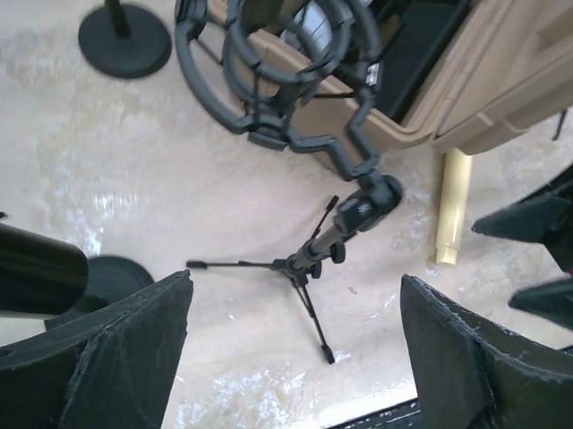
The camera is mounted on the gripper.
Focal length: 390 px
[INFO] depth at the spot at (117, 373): 9 cm
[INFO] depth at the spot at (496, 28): 37 cm
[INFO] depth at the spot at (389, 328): 46 cm
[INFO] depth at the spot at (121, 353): 9 cm
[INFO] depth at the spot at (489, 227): 33 cm
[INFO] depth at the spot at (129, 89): 50 cm
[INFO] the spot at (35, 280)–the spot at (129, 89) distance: 39 cm
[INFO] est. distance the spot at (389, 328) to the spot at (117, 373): 42 cm
